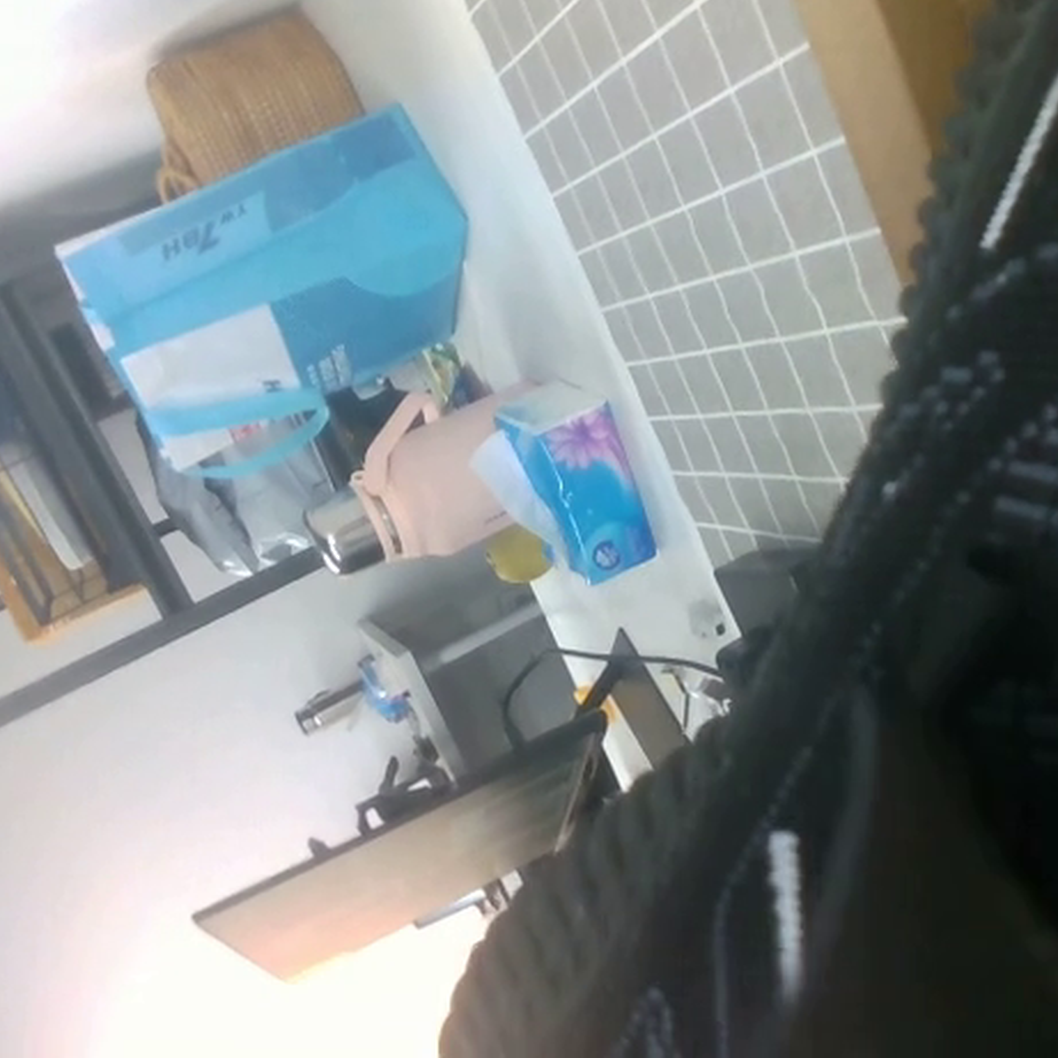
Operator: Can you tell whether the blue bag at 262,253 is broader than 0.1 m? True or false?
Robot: true
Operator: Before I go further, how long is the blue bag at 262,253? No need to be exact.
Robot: 0.30 m
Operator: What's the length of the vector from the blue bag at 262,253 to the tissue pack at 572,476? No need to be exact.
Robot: 0.31 m
